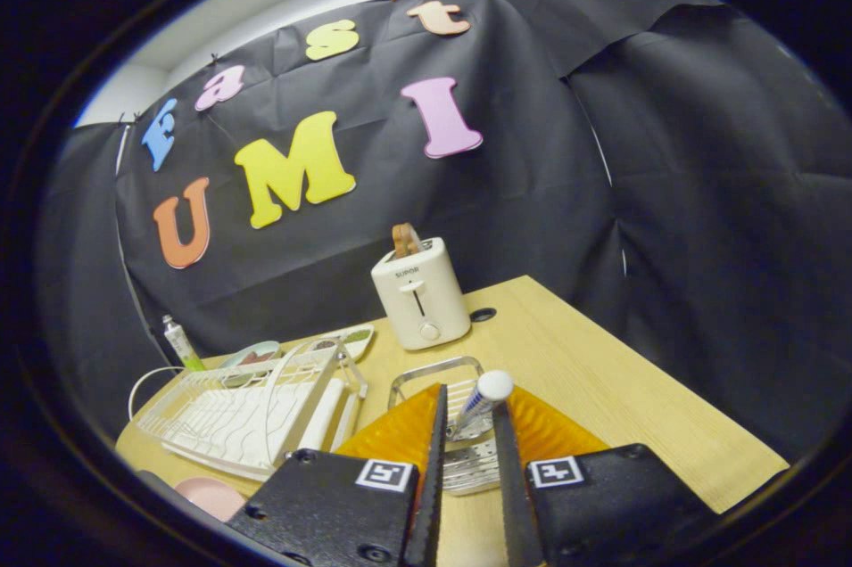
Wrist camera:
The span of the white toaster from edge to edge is 12.0 centimetres.
